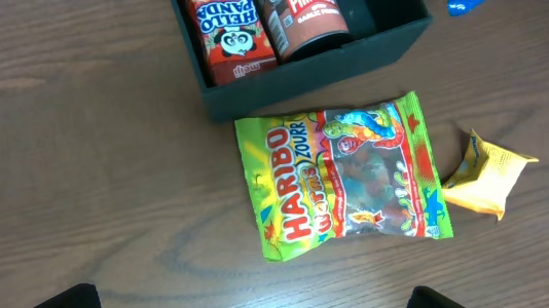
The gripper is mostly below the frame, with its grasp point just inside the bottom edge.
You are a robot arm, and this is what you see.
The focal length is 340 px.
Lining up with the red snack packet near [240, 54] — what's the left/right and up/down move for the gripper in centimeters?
1.0 cm to the left, 4.6 cm up
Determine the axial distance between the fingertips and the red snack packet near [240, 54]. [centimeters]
24.5 cm
